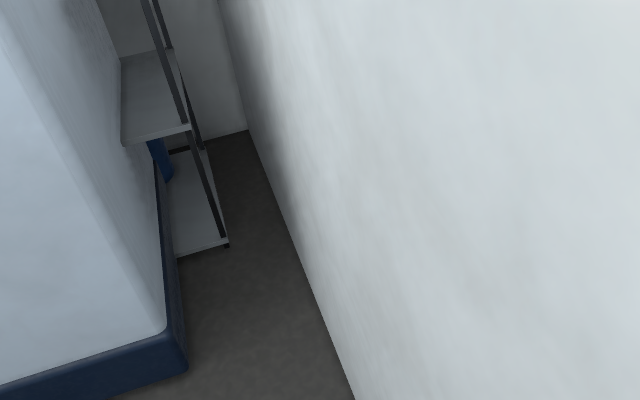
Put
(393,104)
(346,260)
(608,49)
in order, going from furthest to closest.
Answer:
(346,260)
(393,104)
(608,49)

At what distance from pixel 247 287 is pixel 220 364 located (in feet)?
1.382

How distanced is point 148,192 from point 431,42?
217.1cm

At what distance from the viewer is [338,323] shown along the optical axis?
177.5 centimetres

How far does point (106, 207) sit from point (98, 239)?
109mm

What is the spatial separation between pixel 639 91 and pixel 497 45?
0.435 ft

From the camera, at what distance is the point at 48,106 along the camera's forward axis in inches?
52.09

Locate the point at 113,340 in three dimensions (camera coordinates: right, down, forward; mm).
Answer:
(-782, 532, 1885)

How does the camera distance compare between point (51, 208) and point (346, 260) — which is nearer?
point (346, 260)

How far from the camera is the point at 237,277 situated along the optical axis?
98.17 inches

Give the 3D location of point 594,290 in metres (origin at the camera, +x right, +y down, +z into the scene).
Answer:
(0.194, 0.064, 0.352)

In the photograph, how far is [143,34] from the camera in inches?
117.47

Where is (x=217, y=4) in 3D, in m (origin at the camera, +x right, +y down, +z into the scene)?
(-0.620, -1.183, 3.009)

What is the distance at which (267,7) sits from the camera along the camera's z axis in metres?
1.334

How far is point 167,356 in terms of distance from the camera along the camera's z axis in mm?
1994

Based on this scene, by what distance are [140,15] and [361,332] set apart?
2.425m

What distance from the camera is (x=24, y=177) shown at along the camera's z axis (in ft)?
4.593

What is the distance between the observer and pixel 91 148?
1608 millimetres

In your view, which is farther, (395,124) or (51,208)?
(51,208)

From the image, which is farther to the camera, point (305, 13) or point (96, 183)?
point (96, 183)

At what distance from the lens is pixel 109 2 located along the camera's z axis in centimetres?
282.8

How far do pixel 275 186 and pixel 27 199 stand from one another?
1.412m

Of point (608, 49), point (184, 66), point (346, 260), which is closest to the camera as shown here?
point (608, 49)
